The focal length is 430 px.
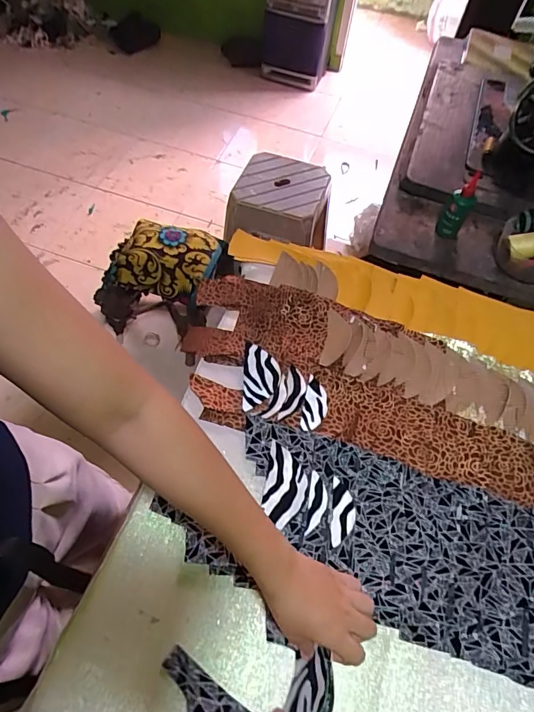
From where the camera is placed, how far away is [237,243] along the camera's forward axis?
746 mm

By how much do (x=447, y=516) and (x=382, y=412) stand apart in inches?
6.00

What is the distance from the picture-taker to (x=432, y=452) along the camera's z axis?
1.856ft

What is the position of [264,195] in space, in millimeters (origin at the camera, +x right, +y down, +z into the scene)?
(-7, -507, 1395)

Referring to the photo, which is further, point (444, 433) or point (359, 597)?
point (444, 433)

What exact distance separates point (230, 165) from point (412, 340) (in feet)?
6.102

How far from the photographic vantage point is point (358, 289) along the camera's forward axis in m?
0.700

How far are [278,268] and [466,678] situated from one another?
59.4 cm

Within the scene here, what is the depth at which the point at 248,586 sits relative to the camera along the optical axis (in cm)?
46.4

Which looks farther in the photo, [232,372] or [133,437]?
[232,372]

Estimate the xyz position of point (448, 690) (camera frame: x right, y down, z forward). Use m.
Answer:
(0.188, 0.346, 0.429)

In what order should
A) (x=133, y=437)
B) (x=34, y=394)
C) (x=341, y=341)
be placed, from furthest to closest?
(x=341, y=341)
(x=133, y=437)
(x=34, y=394)

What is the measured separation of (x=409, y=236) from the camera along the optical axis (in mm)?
815

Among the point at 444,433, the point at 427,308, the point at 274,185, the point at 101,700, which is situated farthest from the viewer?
the point at 274,185

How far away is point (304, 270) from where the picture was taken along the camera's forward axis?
2.335 feet

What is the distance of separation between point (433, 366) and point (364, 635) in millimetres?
377

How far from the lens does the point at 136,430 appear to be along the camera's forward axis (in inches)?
12.56

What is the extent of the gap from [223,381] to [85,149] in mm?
2128

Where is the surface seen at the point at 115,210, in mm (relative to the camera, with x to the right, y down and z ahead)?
(-692, -661, 1982)

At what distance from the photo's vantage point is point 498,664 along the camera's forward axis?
17.33 inches

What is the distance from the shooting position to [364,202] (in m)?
2.062

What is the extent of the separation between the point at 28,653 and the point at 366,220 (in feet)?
5.626

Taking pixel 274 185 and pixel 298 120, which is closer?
pixel 274 185
